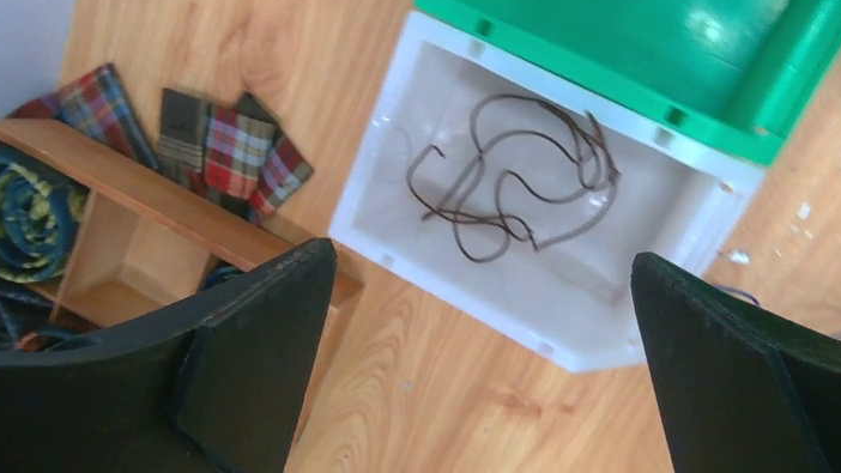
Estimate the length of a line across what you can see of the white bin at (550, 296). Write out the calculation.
Physical size ≈ 11.9 cm
Edge pixels: (483, 321), (588, 91)
Apparent size = √((588 - 483)² + (321 - 91)²) = 253 px
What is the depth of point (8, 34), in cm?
34.6
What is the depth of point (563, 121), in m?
0.300
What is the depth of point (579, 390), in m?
0.332
